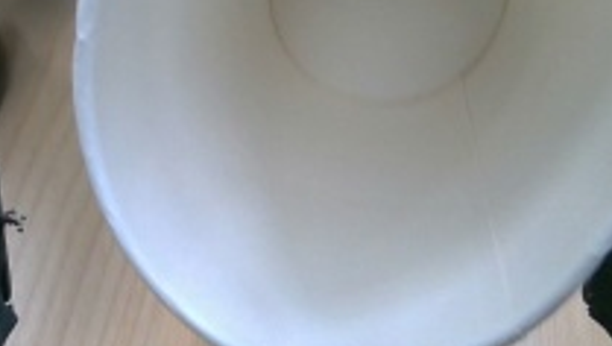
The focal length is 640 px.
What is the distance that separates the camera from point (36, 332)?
0.589 feet

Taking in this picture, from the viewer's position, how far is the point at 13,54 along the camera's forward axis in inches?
8.76

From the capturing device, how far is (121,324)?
0.621 feet

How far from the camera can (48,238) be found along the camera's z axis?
194mm

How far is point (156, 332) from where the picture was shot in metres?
0.192

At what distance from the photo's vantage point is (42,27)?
0.232 m

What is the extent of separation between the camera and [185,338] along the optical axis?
0.194m

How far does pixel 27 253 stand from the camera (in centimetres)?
19.0

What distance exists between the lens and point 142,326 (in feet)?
0.626
